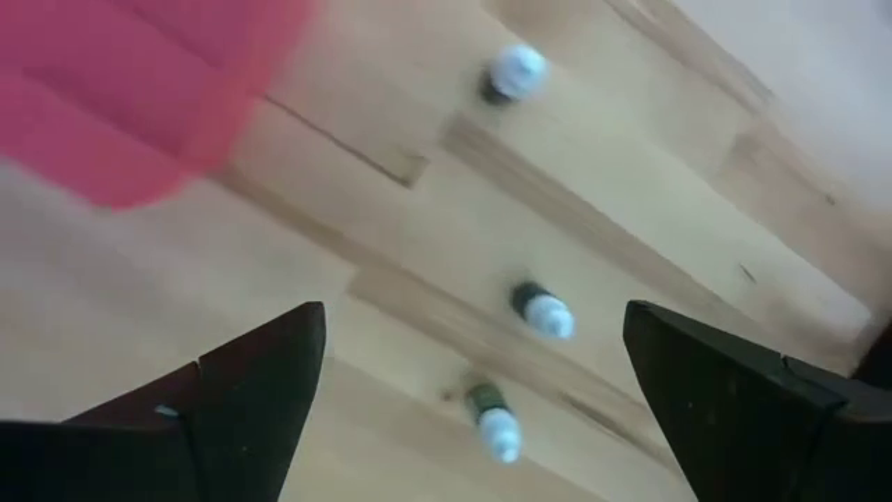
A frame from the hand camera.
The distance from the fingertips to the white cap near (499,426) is eleven centimetres.
